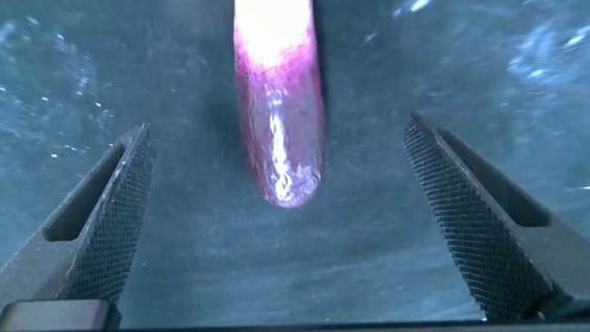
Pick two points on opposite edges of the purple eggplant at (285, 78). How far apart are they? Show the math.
Real span: about 3.8 cm
Opposite edges: (236, 83), (320, 75)
Span in the image = sqrt((320 - 236)^2 + (83 - 75)^2) = 84 px
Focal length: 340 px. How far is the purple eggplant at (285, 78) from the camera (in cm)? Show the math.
Depth = focal length * real span / span in the image = 340 * 3.8 / 84 = 15.4 cm
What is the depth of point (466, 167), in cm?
9.2
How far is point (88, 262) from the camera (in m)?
0.076
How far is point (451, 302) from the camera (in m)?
0.347
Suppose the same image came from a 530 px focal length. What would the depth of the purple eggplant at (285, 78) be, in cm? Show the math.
Depth = focal length * real span / span in the image = 530 * 3.8 / 84 = 24.0 cm
